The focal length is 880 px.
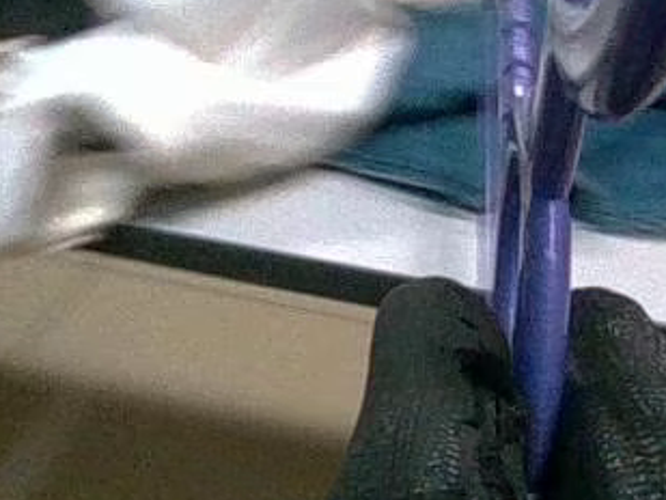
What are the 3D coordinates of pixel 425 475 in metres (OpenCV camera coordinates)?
(0.007, 0.016, 0.061)

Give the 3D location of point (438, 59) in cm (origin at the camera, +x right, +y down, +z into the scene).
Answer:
(4.6, -8.2, 37.4)

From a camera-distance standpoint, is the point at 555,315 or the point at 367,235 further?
the point at 367,235

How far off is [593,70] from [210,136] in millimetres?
251

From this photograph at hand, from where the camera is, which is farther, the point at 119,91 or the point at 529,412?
the point at 119,91

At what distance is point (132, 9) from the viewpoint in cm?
29.2

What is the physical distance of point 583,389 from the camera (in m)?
0.073

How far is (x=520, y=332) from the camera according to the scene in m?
0.079

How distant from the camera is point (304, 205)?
0.318 meters

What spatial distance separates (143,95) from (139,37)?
0.074 feet

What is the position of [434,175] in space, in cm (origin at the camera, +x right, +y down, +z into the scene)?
(3.9, -2.8, 32.8)

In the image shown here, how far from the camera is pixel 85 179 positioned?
0.306 m

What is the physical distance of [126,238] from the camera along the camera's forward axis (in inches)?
12.02

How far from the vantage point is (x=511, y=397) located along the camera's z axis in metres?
0.071

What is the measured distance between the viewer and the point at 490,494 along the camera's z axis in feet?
0.196

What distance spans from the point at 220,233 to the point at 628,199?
0.493 ft

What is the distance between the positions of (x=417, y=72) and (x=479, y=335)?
300 mm

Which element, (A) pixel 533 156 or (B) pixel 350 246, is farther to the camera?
(B) pixel 350 246

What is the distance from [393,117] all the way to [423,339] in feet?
0.940

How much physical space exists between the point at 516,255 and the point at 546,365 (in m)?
0.020

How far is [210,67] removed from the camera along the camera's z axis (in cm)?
30.4
